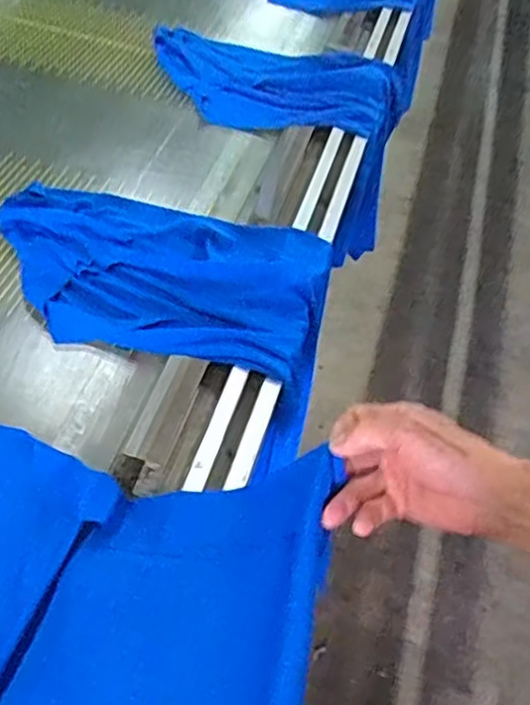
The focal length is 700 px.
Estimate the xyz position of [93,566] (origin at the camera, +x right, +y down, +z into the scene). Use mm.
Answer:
(-139, 174, 543)

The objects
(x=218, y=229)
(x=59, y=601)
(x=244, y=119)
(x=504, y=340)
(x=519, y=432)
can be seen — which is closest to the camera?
(x=59, y=601)

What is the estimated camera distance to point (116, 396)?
0.689 meters

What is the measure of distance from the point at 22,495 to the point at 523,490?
392 millimetres

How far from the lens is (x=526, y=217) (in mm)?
2584

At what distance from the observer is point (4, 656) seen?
19.65 inches

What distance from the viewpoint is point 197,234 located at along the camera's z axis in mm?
844

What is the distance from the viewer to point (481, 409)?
72.05 inches

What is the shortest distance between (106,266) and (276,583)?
0.451 meters

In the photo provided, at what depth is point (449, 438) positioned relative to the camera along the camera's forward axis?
1.466 ft

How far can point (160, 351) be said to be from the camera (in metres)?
0.701

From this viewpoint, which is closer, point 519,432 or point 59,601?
point 59,601

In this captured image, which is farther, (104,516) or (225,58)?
(225,58)

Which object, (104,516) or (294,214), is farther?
(294,214)

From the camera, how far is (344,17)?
1368mm

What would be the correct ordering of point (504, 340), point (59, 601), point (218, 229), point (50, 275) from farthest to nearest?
point (504, 340) > point (218, 229) > point (50, 275) > point (59, 601)

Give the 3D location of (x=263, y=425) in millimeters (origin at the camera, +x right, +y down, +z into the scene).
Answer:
(-2, 71, 661)

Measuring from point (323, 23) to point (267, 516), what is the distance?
1.004 m

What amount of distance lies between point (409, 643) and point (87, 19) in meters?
1.258

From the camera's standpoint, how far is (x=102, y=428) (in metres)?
0.659

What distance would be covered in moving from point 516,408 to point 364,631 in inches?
30.45

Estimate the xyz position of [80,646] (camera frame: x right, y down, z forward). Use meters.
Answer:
(-0.140, 0.224, 0.505)
